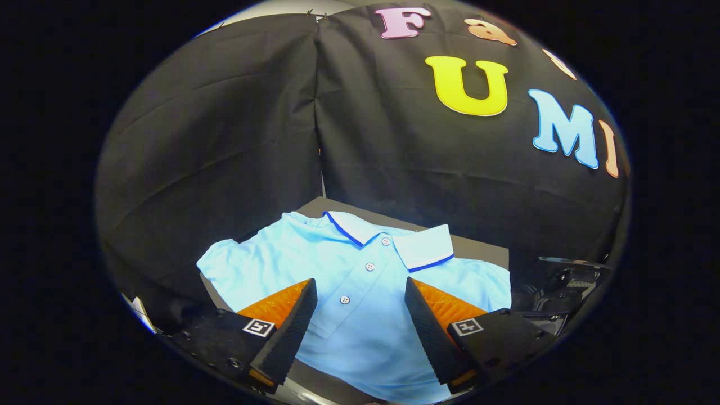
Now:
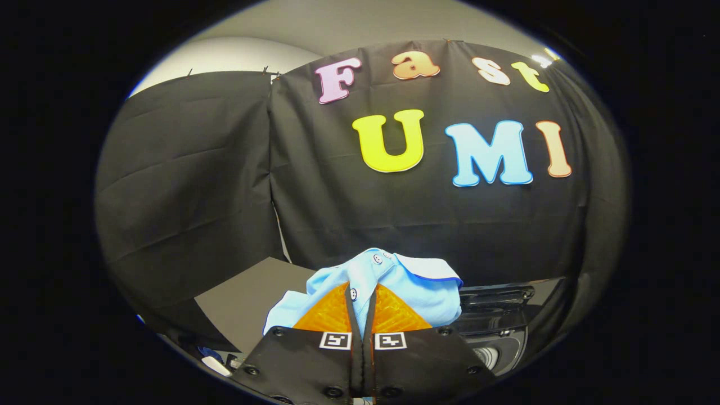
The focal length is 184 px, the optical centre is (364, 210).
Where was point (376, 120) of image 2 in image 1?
[454, 61]
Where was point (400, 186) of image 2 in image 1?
[476, 131]
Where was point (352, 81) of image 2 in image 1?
[422, 25]
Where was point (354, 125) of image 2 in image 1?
[428, 60]
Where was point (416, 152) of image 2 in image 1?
[499, 101]
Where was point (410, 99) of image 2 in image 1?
[490, 55]
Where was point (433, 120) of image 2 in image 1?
[514, 79]
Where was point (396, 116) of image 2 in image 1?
[478, 63]
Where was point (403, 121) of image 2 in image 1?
[485, 69]
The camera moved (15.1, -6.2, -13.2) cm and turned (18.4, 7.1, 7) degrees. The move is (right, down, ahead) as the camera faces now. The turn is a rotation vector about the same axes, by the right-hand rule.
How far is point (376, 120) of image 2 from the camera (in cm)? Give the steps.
Same point in image 1: (454, 61)
Lens distortion: too large to triangulate
Depth ≈ 73.8 cm
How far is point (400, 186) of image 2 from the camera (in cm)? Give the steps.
Same point in image 1: (476, 131)
Lens distortion: too large to triangulate
Depth ≈ 78.2 cm
